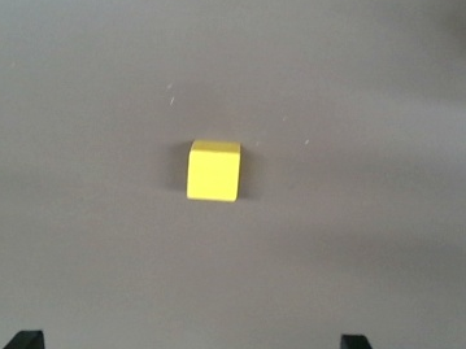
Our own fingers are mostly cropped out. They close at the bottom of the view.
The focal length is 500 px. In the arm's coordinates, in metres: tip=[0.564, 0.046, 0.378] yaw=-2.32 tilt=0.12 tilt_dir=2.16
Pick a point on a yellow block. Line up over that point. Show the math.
Yellow block: at (214, 161)
Where the gripper would land: (226, 138)
Error right in the image ≈ -0.010 m
Error up in the image ≈ -0.015 m
Image right, in the arm's axes = (cos(yaw), sin(yaw)) = (cos(-2.32), sin(-2.32)) = (-0.681, -0.732)
Image up, in the arm's axes = (-sin(yaw), cos(yaw)) = (0.732, -0.681)
Move = error right × image right + error up × image up = -0.010 × (-0.681, -0.732) + (-0.015) × (0.732, -0.681) = (-0.004, 0.018) m
Goal = tip + move = (0.564, 0.046) + (-0.004, 0.018) = (0.560, 0.064) m
Length of the move = √((-0.004)² + 0.018²) = 0.018 m
Lined up to begin with (within 0.02 m)? 0.018 < 0.02, so yes
